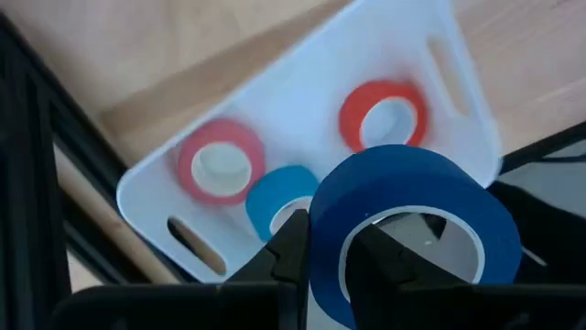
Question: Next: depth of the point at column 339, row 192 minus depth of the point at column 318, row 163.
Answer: -16.7 cm

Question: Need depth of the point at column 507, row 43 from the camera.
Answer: 22.2 cm

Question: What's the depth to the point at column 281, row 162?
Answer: 24.7 cm

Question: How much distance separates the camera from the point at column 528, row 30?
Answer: 21.9 cm

